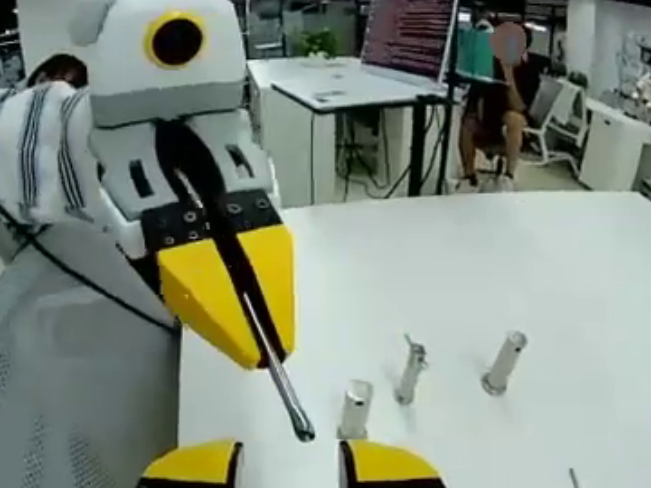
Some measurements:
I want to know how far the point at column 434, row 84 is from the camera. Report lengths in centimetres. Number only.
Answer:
64
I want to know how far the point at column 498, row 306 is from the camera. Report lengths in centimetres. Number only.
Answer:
42
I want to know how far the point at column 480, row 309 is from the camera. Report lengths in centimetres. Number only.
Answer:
42
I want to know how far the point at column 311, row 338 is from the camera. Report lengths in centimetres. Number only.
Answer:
38
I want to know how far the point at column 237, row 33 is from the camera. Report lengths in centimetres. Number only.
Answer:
16
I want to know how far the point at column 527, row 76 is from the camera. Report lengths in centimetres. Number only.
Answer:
202
